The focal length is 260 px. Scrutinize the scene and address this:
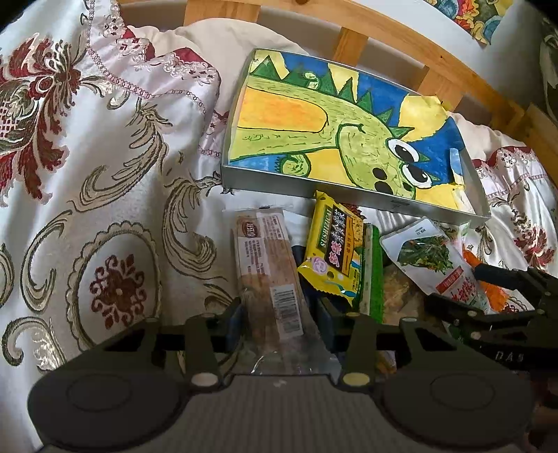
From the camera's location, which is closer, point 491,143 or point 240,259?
point 240,259

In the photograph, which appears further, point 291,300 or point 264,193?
point 264,193

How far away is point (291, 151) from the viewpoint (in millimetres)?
283

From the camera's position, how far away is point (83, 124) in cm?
17.5

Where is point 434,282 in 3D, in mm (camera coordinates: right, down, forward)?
(139, 37, 203)

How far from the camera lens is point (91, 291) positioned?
114 mm

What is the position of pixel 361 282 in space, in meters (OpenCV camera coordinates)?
(0.062, 0.031, 0.189)

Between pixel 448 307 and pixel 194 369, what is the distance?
189mm

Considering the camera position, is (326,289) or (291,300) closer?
(291,300)

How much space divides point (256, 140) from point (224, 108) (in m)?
0.06

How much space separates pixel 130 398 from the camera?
0.05 metres

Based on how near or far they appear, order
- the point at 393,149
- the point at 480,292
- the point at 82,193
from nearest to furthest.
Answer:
the point at 82,193
the point at 480,292
the point at 393,149

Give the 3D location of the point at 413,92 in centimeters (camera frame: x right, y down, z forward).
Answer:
(23.8, -26.7, 36.2)

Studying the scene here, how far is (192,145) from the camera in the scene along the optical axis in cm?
20.9

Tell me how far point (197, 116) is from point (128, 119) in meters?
0.07

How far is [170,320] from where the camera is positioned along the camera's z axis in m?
0.15

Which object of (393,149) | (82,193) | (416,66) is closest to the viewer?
(82,193)

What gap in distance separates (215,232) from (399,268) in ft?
0.54

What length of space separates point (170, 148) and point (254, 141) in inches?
4.81

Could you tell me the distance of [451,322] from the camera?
16.4cm

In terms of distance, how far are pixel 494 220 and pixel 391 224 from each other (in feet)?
0.81

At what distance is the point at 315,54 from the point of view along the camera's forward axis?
1.209 feet

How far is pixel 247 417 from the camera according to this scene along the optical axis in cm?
4.6
